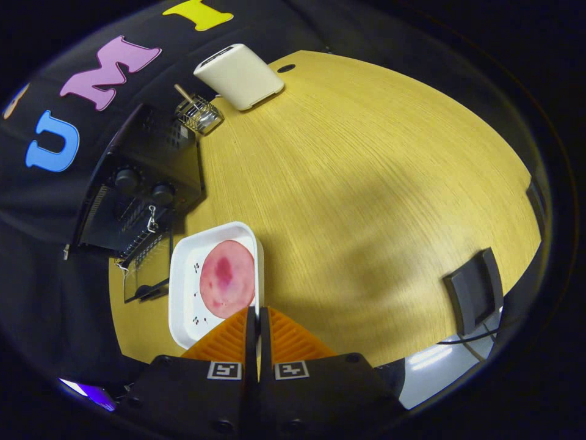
Figure out the depth difference between the toaster oven @ <141, 183> and the closer point at <404, 262>
I need it in centimeters. Format: JSON
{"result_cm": 5.4}

In three-dimensional space, how far apart are the point at <250, 303> and the point at <362, 263> (centimeters)? Format: JSON
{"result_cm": 11.9}

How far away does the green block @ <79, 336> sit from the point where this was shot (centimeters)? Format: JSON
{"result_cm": null}

Roughly how far is the white tray @ <183, 286> from the point at <123, 126> in the actual scene (centimeters)? Format: JSON
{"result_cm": 31.3}

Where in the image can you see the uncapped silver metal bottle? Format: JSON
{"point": null}

closer to camera: the point at <251, 142> or the point at <116, 137>? Format: JSON
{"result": "point at <116, 137>"}

